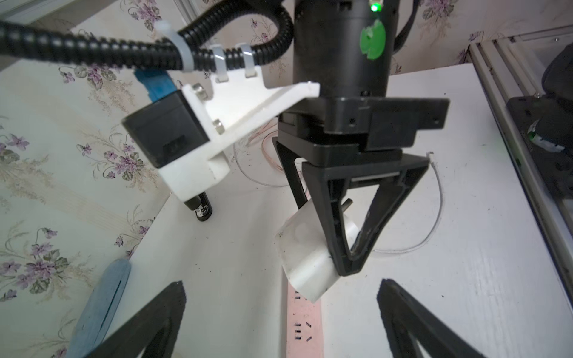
If the gripper always grabs whichever remaining object is closest to the camera, would it grab the pink power strip at pixel (305, 328) later than the white charger block at pixel (306, 263)?
Answer:
Yes.
Suppose a laser rangefinder on the camera measures both. Which reflection returns sooner, the white charger block at pixel (306, 263) or the pink power strip at pixel (305, 328)?
Answer:
The white charger block.
